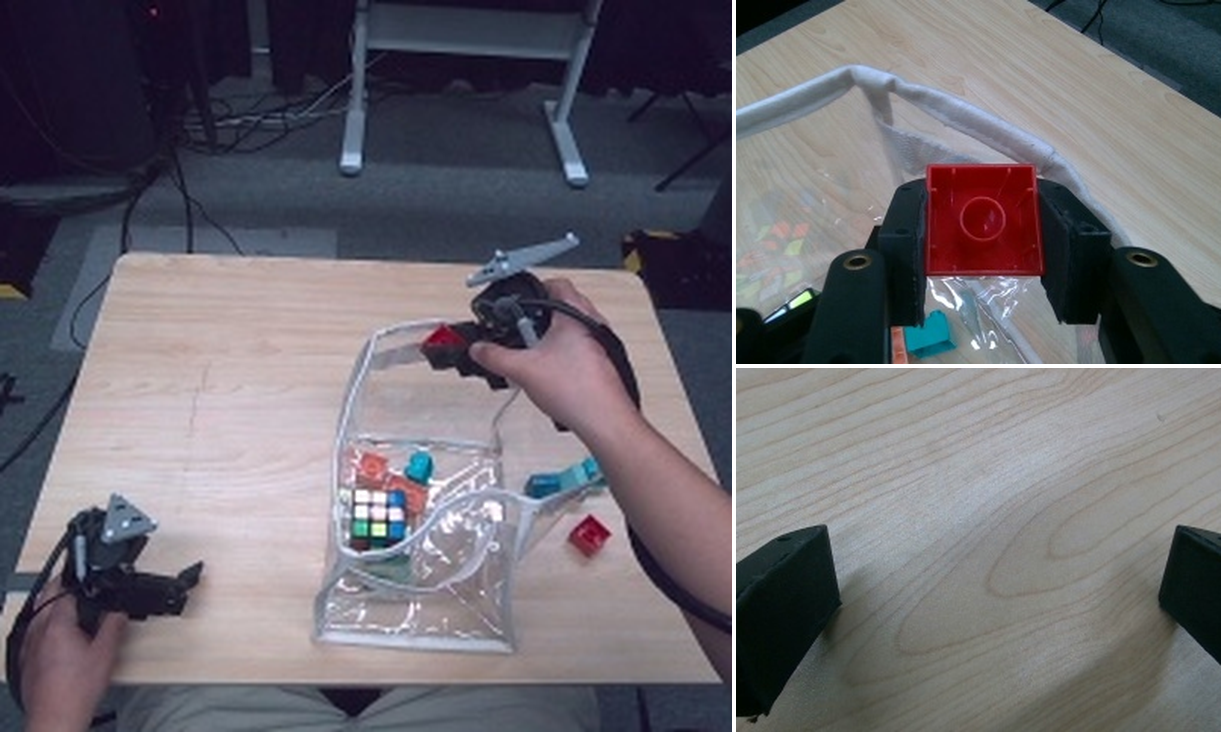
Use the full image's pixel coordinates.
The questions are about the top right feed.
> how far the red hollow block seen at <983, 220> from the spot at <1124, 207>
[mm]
263 millimeters
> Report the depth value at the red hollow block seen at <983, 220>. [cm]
10 centimeters
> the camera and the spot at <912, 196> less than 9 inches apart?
Yes
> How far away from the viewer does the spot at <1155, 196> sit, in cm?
33 centimeters
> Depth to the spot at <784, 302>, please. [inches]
10 inches
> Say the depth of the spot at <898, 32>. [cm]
43 centimeters
